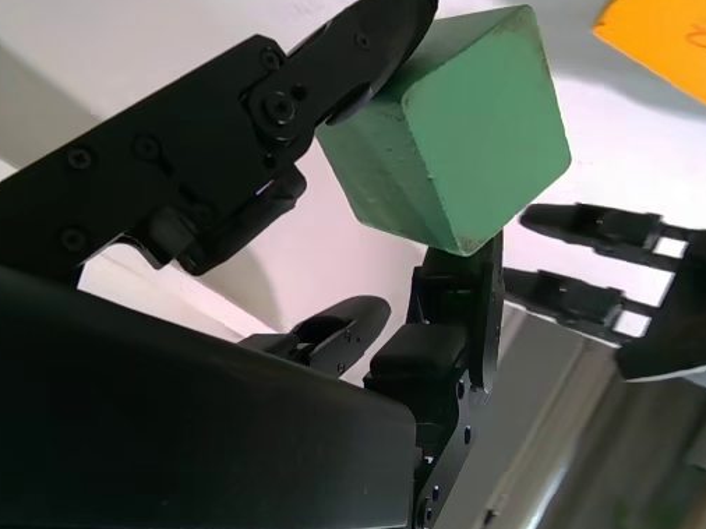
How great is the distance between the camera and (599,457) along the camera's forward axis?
1684 mm

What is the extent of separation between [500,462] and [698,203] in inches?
60.94

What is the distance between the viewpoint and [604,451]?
1.683 m

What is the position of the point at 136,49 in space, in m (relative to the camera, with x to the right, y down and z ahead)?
(-0.297, -0.294, 0.760)

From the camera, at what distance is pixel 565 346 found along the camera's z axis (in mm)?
1730

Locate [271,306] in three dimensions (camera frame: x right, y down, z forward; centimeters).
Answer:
(-16.3, 8.4, 110.3)

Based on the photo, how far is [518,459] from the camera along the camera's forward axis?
1.741 meters

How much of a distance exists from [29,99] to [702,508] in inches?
75.58

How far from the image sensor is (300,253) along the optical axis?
1.094 metres

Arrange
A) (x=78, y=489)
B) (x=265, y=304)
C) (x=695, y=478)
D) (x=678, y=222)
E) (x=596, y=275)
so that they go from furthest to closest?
(x=695, y=478)
(x=265, y=304)
(x=596, y=275)
(x=678, y=222)
(x=78, y=489)

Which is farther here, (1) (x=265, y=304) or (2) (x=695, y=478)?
(2) (x=695, y=478)

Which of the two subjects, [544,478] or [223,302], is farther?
[544,478]

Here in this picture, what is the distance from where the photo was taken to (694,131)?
322 mm

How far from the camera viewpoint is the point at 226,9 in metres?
0.553

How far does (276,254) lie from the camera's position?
1.064 m

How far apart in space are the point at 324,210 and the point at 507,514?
126.6 cm

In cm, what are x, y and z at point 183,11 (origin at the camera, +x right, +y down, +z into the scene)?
(-19.3, -28.8, 63.1)

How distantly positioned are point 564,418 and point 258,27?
157.8cm

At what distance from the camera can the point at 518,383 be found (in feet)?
5.615

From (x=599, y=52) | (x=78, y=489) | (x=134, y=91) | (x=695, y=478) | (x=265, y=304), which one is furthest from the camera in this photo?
(x=695, y=478)

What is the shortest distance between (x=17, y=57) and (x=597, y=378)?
169.8 centimetres

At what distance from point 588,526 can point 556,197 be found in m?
1.568

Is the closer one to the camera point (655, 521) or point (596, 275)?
point (596, 275)
